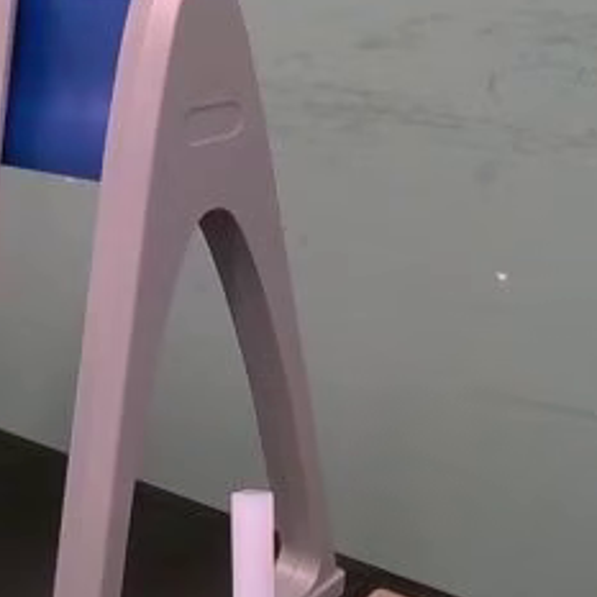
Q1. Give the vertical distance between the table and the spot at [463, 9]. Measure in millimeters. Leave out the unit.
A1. 227

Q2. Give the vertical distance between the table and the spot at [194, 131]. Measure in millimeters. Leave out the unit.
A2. 217

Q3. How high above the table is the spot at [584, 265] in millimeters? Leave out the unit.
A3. 73

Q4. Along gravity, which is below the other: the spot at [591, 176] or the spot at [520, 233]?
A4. spot at [520, 233]

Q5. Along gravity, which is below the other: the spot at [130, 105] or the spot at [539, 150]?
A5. spot at [539, 150]

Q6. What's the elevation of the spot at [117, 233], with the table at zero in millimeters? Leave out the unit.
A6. 189

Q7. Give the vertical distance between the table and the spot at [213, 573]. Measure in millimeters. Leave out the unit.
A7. 0

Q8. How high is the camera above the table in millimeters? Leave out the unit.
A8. 273

